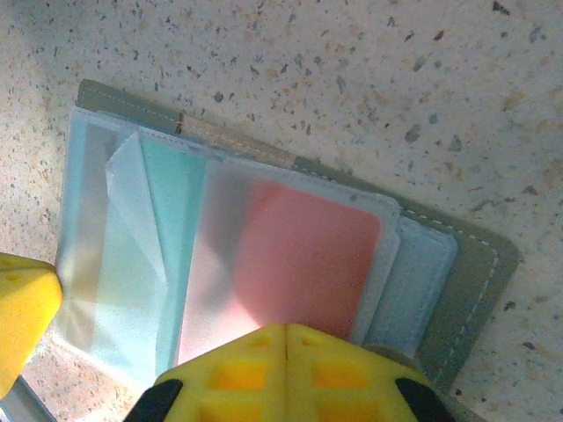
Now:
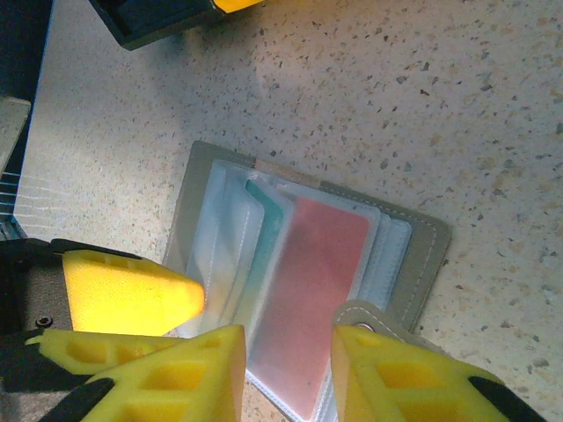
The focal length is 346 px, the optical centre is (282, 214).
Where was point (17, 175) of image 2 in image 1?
out of view
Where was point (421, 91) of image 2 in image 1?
[495, 6]
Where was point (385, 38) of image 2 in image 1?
out of view
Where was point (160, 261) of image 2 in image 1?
[56, 243]
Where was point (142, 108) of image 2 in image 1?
out of view
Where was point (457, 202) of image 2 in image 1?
[542, 213]
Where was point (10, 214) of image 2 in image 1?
out of view
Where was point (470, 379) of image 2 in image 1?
on the gripper
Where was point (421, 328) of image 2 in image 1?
[458, 393]
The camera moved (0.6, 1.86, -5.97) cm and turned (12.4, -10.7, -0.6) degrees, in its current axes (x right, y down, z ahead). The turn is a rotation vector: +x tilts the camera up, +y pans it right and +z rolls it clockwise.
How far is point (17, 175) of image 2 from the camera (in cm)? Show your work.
Same point in image 1: out of view, so can't triangulate
Estimated depth ~ 61.2 cm
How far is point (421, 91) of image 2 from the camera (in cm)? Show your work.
Same point in image 1: (495, 6)
Lens distortion: small
Corrected for the turn = (495, 6) rotated by (-12.4, 10.7, 0.6) degrees = (569, 79)
Parallax in x = 569 - 421 = 148 px
Pixels from centre = 569 - 282 = 287 px
Depth = (focal length * move right - pixels from centre * move ahead) / parallax = (346 * 0.6 - 287 * (-5.97)) / 148 = (207.6 - (-1713.39)) / 148 = 1920.99 / 148 = 13.0 cm
